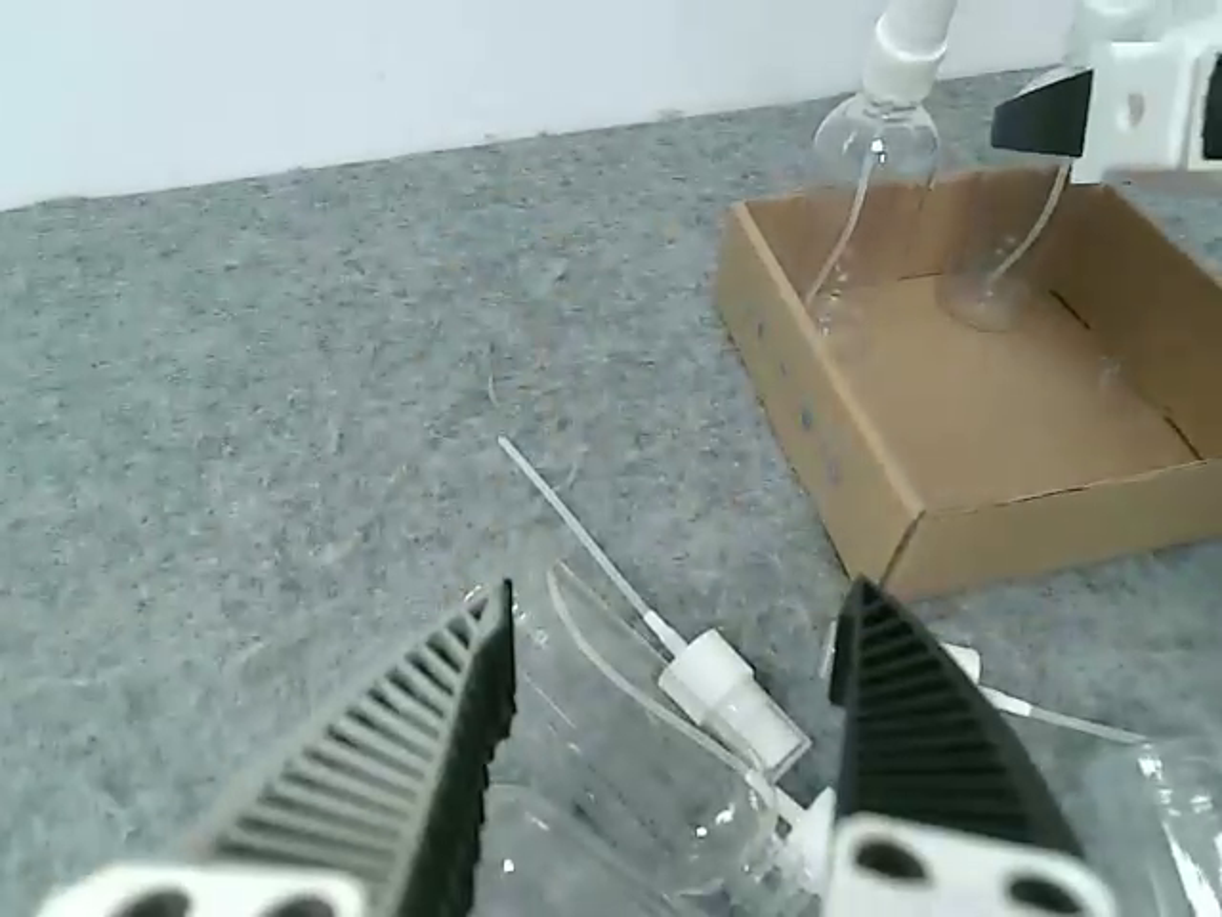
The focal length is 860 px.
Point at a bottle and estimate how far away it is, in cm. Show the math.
Position in the image: (875, 151)
Edges: (811, 158), (935, 172)
Size in pixels = sqrt((935 - 811)^2 + (172 - 158)^2) = 125 px
Real size: about 4.9 cm
Distance = focal length * real size / size in pixels = 860 * 4.9 / 125 = 33.7 cm
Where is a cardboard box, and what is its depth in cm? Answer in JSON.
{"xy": [965, 457], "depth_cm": 35.6}
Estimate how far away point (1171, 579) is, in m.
0.31
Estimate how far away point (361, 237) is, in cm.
41.1
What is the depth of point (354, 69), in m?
0.43
